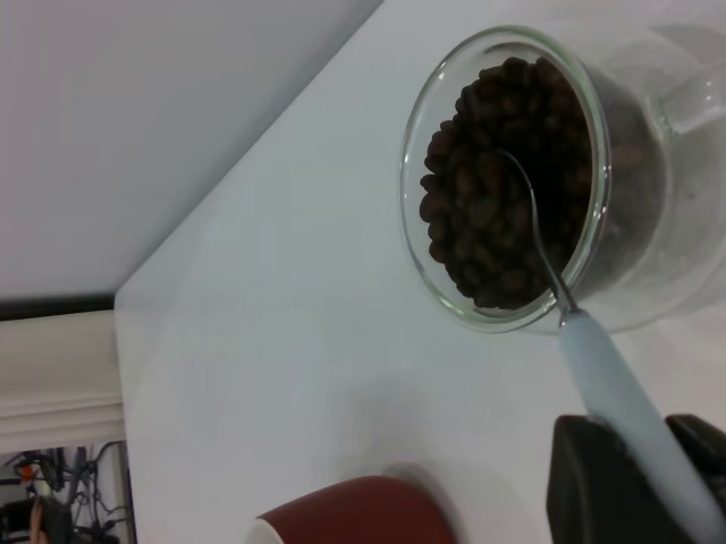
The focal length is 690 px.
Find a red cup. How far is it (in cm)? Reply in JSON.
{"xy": [371, 509], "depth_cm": 33.5}
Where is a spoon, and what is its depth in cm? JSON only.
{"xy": [614, 396], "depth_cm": 12.3}
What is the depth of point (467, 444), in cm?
33.9
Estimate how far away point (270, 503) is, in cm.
53.6
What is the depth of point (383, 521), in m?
0.331
